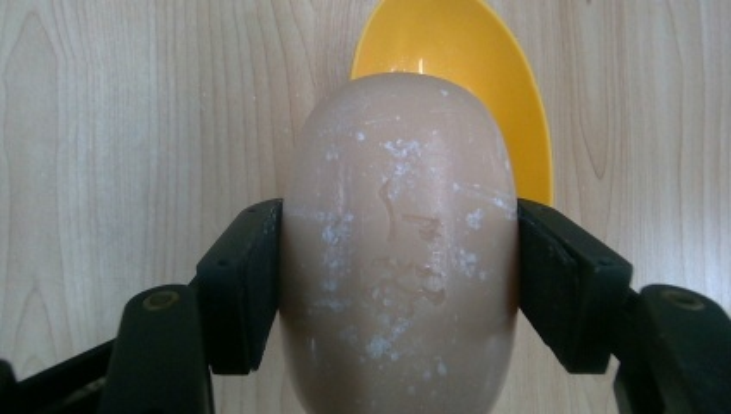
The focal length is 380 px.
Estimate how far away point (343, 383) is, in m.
0.077
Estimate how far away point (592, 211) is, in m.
0.205
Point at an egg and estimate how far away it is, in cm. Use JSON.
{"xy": [399, 245], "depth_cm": 7.7}
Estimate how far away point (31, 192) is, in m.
0.173
